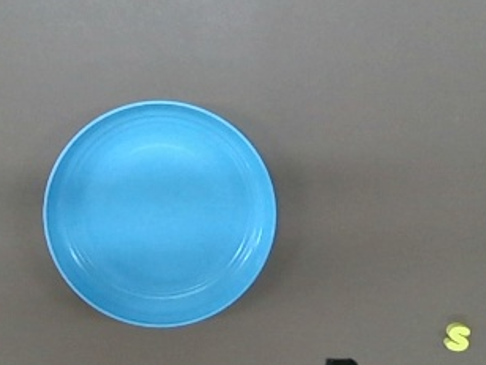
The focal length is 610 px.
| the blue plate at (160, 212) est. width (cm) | 20 |
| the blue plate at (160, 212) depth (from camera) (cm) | 54 |
